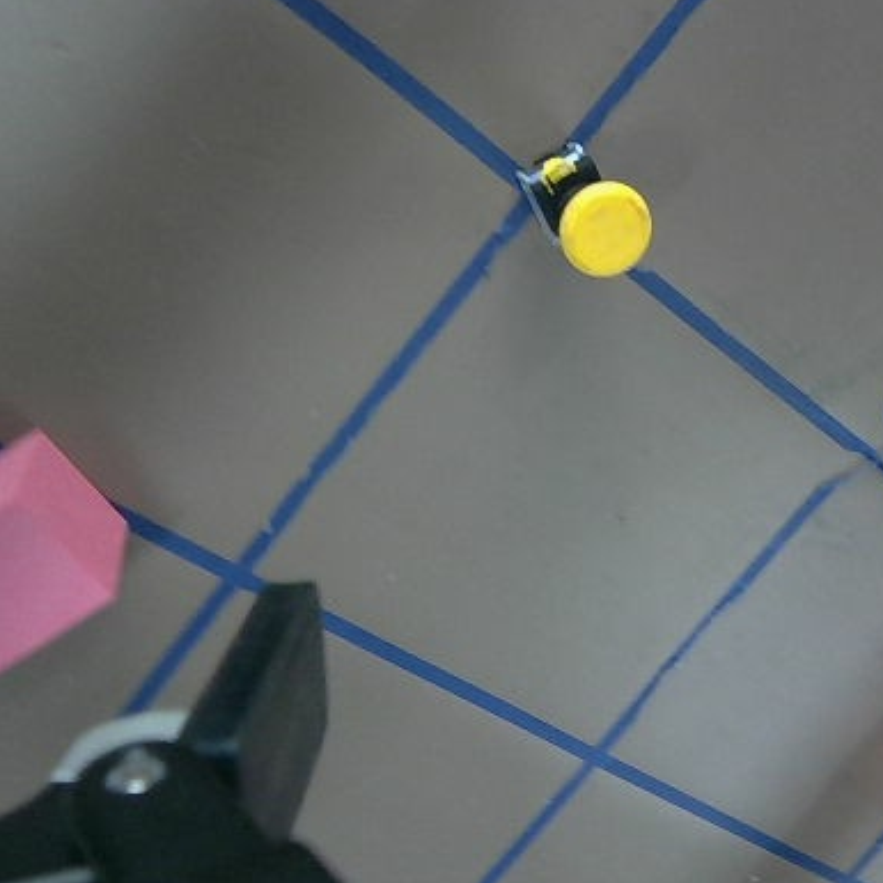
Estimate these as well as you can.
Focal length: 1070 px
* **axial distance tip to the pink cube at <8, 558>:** 247 mm
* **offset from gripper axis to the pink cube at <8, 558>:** left by 239 mm, down by 104 mm
